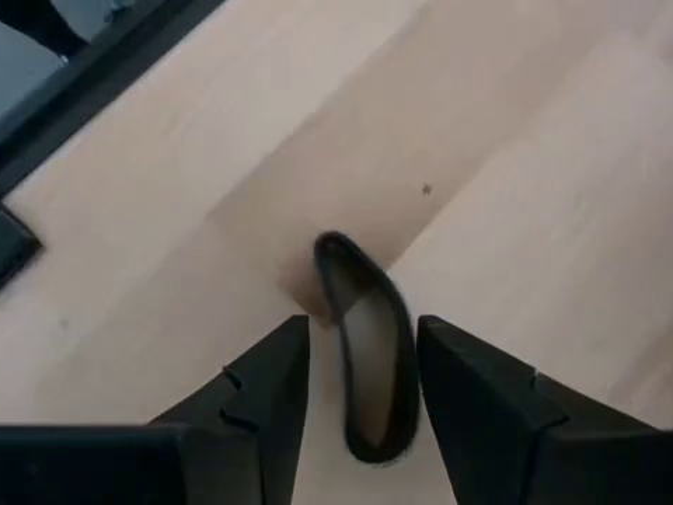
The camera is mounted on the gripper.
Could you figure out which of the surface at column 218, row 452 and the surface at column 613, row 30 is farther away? surface at column 613, row 30
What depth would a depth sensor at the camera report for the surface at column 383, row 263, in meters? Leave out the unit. 0.128
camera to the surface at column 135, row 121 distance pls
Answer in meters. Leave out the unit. 0.130
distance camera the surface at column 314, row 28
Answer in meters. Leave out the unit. 0.139
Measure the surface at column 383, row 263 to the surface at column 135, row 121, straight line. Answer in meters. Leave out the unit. 0.083
